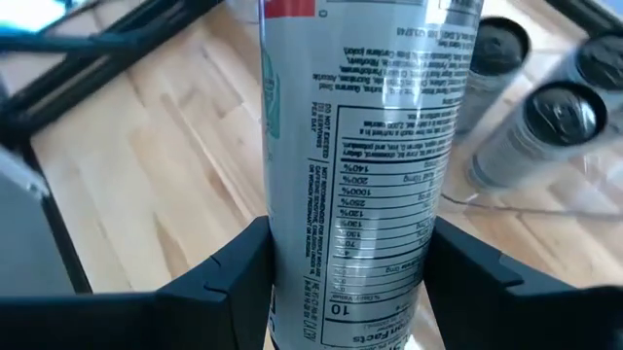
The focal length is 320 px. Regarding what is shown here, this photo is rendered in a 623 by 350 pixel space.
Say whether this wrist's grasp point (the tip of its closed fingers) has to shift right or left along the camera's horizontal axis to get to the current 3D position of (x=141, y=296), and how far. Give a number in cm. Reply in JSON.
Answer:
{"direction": "left", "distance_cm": 3.2}

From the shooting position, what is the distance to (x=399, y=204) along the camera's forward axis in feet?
0.25

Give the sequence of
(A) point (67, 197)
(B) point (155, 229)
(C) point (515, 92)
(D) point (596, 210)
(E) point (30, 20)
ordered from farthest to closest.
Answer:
(E) point (30, 20) > (A) point (67, 197) > (B) point (155, 229) > (C) point (515, 92) > (D) point (596, 210)

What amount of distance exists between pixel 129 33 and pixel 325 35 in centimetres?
55.4

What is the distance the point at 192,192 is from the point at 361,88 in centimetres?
41.4

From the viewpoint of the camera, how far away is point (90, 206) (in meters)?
0.46

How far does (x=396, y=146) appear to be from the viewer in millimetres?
71

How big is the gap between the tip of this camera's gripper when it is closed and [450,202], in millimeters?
306

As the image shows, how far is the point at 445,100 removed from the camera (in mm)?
73

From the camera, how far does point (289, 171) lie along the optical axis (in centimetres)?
7.8

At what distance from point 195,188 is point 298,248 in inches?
15.37

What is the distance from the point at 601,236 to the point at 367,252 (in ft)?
1.31

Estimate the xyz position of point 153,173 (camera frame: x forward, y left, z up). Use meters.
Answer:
(0.453, 0.237, 0.003)

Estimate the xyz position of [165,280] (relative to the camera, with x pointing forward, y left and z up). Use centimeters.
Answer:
(40.9, 19.8, -13.7)

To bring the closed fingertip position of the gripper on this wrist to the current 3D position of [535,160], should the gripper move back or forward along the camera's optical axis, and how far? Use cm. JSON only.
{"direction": "forward", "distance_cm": 14.0}

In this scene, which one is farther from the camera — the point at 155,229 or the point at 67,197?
the point at 67,197

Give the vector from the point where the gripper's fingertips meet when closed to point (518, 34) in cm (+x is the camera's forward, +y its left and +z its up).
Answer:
(13.7, -14.7, 12.9)

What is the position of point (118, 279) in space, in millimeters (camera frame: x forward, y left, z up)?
(420, 268, -140)

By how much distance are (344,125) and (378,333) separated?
0.06 meters

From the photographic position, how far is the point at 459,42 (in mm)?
70

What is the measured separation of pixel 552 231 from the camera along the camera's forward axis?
1.152 feet

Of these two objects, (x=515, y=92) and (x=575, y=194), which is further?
(x=515, y=92)

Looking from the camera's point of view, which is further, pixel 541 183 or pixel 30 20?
pixel 30 20

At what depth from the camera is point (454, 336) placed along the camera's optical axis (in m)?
0.08

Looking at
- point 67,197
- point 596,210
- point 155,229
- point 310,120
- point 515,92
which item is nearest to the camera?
point 310,120

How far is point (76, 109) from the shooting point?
50.7 cm

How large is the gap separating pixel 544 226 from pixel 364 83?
0.39 metres
